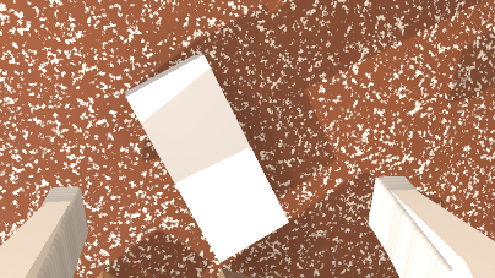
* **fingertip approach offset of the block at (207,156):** 1.5 cm.
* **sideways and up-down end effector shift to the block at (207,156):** Left by 0.6 cm; up by 1.1 cm.
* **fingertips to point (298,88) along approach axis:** 4.6 cm.
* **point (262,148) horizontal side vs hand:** Right.
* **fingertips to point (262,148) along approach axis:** 3.7 cm.
